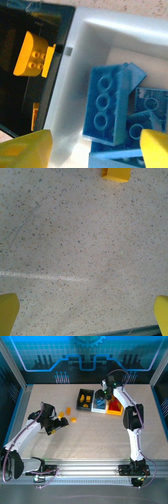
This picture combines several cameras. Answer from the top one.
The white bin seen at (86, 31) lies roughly 7.9 cm from the fingertips.
